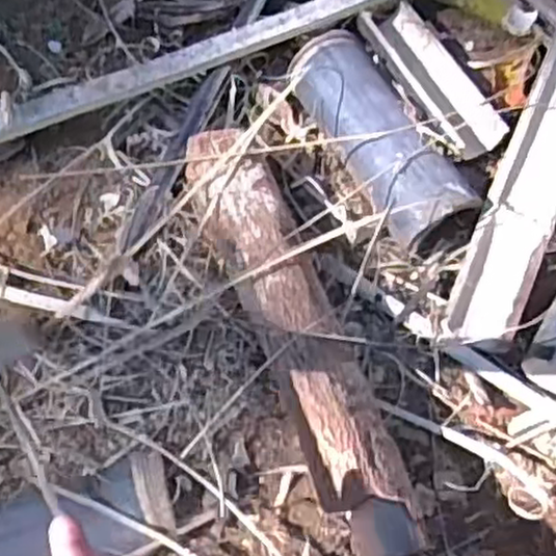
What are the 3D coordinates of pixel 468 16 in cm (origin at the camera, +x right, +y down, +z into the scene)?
(22.0, -30.2, 89.5)

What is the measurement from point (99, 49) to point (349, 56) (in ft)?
0.96

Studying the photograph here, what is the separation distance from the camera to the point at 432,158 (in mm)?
757

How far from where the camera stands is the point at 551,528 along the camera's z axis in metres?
0.68

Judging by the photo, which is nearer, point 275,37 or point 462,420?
point 462,420

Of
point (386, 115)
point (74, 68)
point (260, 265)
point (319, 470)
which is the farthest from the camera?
point (74, 68)

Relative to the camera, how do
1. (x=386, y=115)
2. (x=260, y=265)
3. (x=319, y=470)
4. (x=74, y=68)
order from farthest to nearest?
(x=74, y=68) → (x=386, y=115) → (x=260, y=265) → (x=319, y=470)

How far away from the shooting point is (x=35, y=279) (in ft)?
2.48

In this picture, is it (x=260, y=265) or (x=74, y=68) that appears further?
(x=74, y=68)

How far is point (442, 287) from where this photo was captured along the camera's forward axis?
2.473 ft

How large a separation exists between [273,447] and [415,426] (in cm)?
13.2

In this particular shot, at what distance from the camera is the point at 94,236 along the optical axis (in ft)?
2.56

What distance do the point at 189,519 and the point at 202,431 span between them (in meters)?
0.07

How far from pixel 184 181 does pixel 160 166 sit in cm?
3.5

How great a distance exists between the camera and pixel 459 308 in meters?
0.73

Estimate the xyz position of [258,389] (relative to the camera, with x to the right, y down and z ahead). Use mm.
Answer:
(-18, 104, 717)

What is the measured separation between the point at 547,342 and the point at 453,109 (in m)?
0.27

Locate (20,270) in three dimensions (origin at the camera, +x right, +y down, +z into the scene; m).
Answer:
(-0.252, -0.007, 0.760)

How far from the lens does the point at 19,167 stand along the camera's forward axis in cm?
81.9

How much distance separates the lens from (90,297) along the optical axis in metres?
0.73

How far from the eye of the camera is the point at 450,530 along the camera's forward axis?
0.67 metres

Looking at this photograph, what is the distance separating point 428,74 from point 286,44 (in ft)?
0.54

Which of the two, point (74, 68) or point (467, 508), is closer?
point (467, 508)
